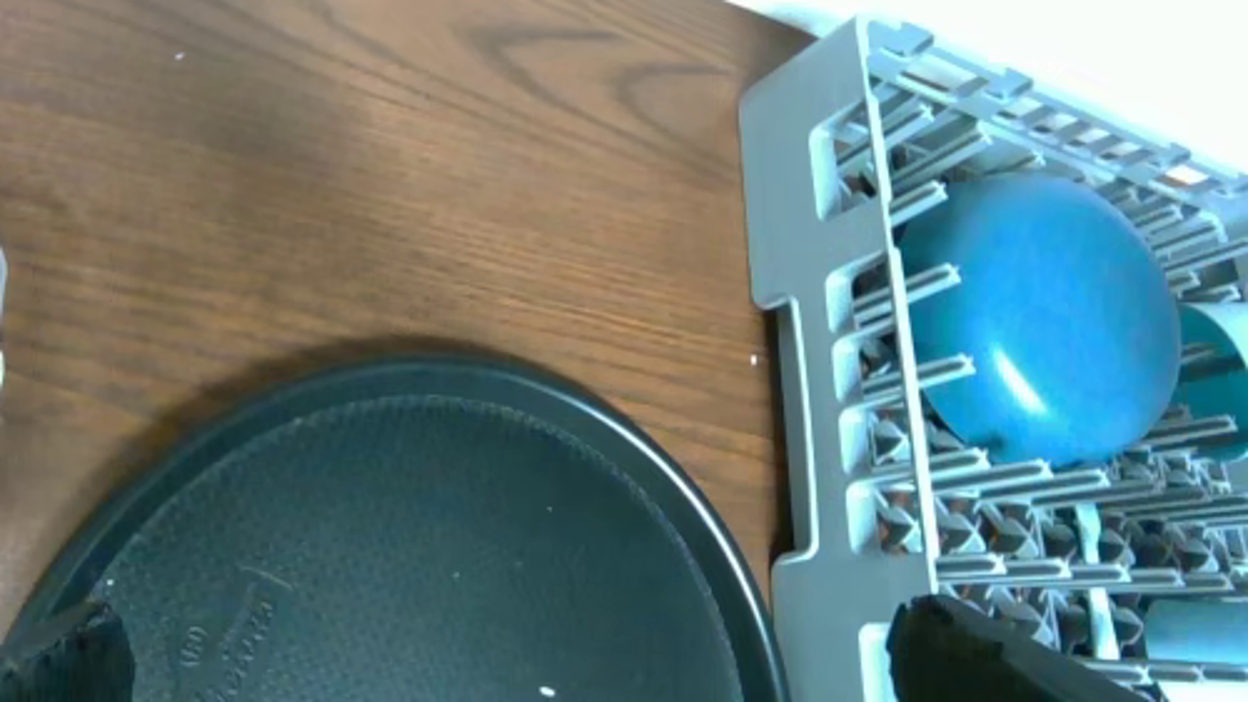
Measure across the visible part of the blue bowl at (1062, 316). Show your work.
Actual span ≈ 17.5 cm
Opposite edges: (1023, 176), (1066, 463)
Apparent span = √((1066 − 1023)² + (463 − 176)²) = 290 px
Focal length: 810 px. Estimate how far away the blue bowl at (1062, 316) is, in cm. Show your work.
Distance = focal length × actual span / apparent span = 810 × 17.5 / 290 = 48.9 cm
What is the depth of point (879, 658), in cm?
39.3
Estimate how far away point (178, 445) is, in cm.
32.8
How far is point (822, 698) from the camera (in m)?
0.410
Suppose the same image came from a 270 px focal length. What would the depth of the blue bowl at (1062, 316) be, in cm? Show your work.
Distance = focal length × actual span / apparent span = 270 × 17.5 / 290 = 16.3 cm
